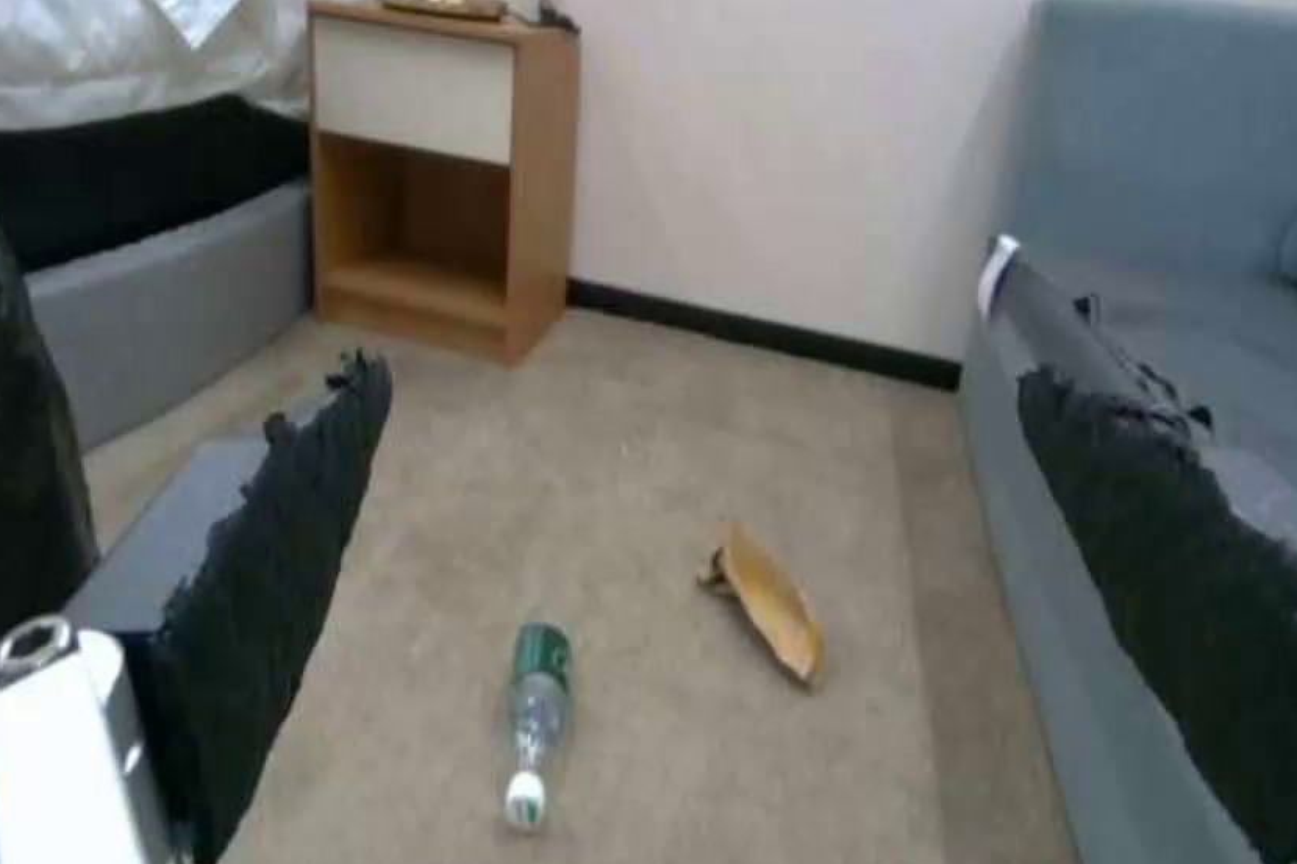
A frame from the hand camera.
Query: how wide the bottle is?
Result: 53 millimeters.
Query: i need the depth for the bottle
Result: 677 millimeters.
